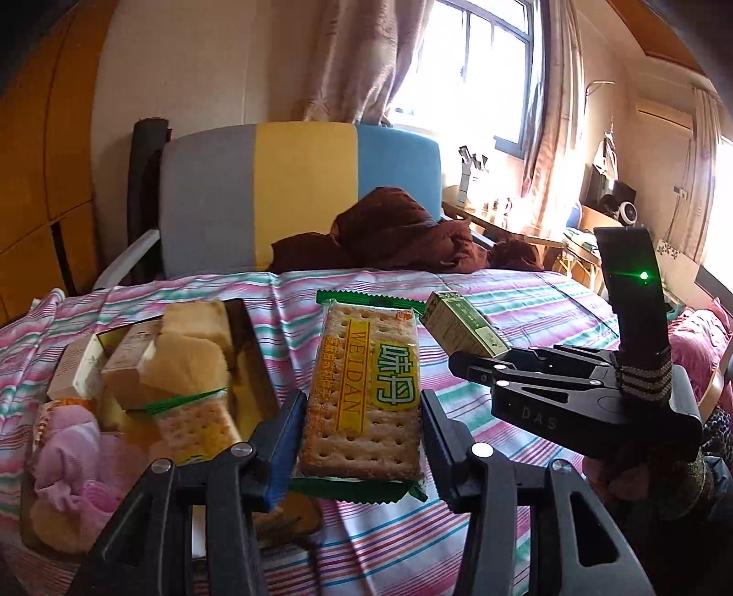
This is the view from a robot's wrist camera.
I want to know how far the spot at (452, 263) is from the camera. Answer in mm.
=> 568
Based on this photo, what's the distance between the spot at (474, 113) and the spot at (560, 436) (mm)?
=> 1805
The spot at (271, 362) is how far from the camera (mm)?
=> 315
Say the depth of the spot at (474, 113). Answer in mm.
=> 1233
